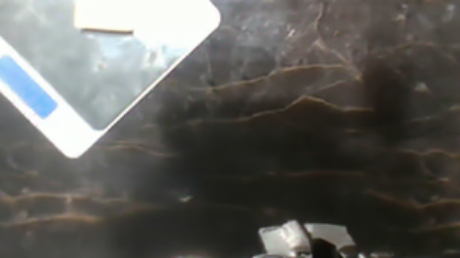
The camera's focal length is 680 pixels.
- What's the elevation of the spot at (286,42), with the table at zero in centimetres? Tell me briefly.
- It's 0.0 cm up.
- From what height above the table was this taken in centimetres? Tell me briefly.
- It's 41.4 cm up.
